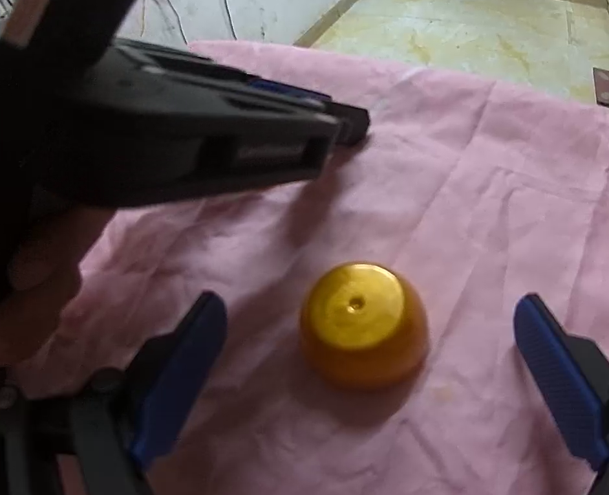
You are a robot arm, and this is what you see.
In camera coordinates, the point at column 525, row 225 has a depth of 0.134m.
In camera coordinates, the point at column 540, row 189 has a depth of 0.140m.
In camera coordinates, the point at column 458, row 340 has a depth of 0.121m.
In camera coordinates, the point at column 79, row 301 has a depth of 0.171m.
